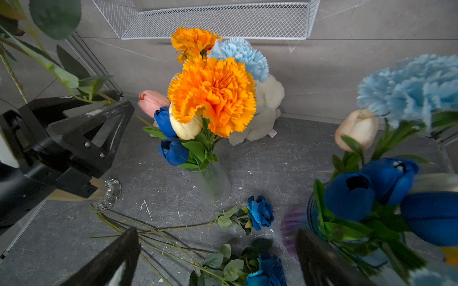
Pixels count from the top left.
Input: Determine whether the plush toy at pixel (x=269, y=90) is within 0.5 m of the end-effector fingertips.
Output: yes
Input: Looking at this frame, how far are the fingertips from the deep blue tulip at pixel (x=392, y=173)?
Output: Looks like 143 mm.
